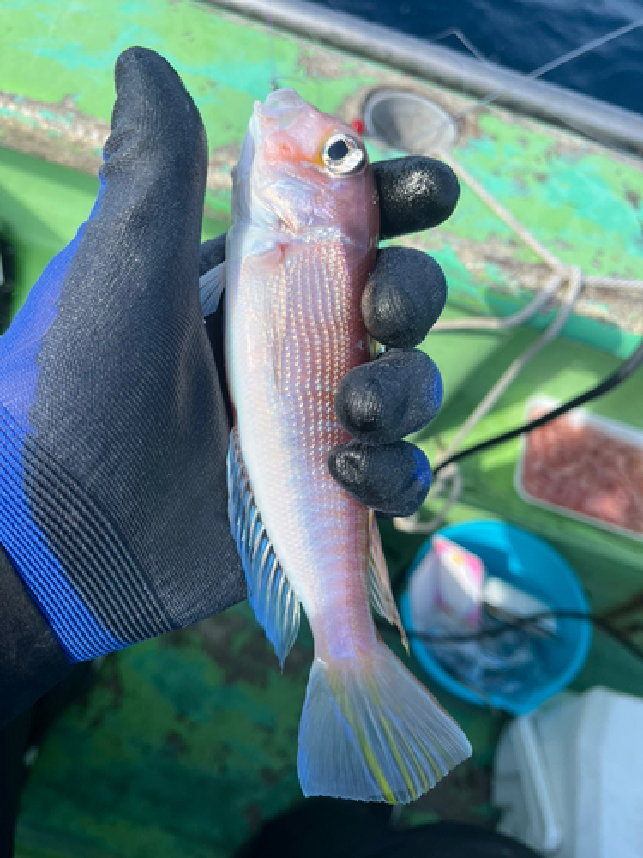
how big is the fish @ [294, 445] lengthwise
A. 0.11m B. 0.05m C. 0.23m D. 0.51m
C. 0.23m
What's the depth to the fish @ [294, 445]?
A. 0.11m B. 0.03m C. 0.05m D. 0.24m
D. 0.24m
